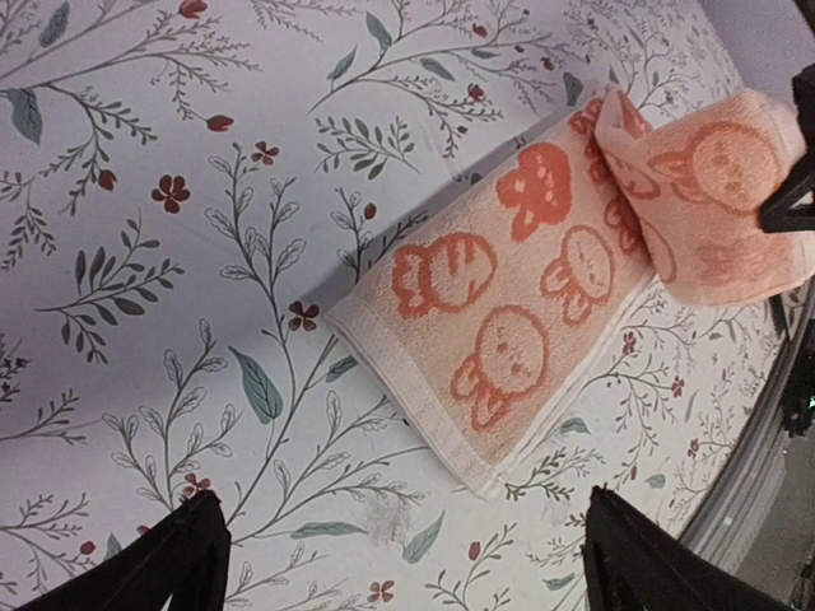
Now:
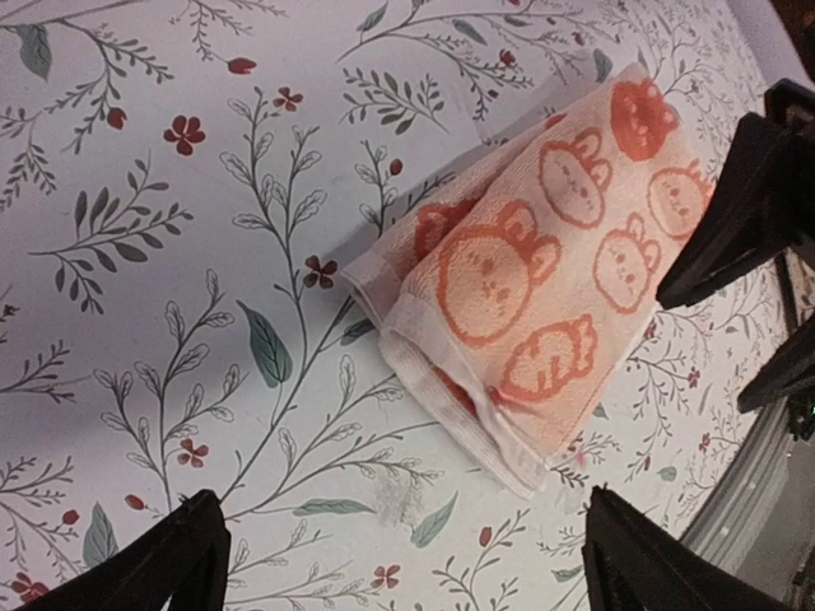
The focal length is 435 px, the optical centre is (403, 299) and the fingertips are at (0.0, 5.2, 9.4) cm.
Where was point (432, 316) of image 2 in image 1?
[407, 354]
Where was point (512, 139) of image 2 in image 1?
[483, 175]
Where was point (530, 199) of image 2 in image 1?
[499, 234]
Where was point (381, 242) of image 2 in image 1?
[361, 285]
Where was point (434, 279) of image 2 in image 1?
[411, 316]
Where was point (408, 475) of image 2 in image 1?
[396, 497]
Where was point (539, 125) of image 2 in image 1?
[509, 158]
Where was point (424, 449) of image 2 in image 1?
[410, 473]
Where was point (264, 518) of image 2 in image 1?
[264, 542]
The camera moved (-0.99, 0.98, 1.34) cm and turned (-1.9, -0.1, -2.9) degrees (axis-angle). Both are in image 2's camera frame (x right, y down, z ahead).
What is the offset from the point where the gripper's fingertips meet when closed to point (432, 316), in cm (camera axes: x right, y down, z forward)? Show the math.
Same point in image 1: (407, 354)
Lens distortion: small
With the camera's turn undone = (407, 354) rotated by (1.9, 0.1, 2.9) degrees = (405, 340)
Shift in x = 405 - 432 = -27 px
Pixels from centre = 405 - 403 = 2 px
Depth = (focal length · move right - pixels from centre · move ahead) / shift = (435 · (-0.99) - 2 · 1.34) / (-27) = (-430.65 - 2.68) / (-27) = -433.33 / (-27) = 16.0 cm
Right of the camera = (x - centre x) · depth / focal length = (432 - 403) · 16.0 / 435 = 1.1 cm
Down from the camera = (y - centre y) · depth / focal length = (316 - 299) · 16.0 / 435 = 0.6 cm
Offset = (right, down, depth) - fingertips = (1.1, 0.6, 16.0) - (0.0, 5.2, 9.4) = (1.1, -4.6, 6.6) cm
Between the fingers? no
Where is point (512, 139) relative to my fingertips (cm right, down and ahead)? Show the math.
Same point in image 1: (483, 175)
Lens distortion: too large to triangulate
Estimated depth ≈ 20.3 cm
Right of the camera ≈ 5.4 cm
Down from the camera ≈ -8.0 cm
Offset = (right, down, depth) - fingertips = (5.4, -8.0, 20.3) - (0.0, 5.2, 9.4) = (5.4, -13.2, 10.9) cm
Between the fingers? no
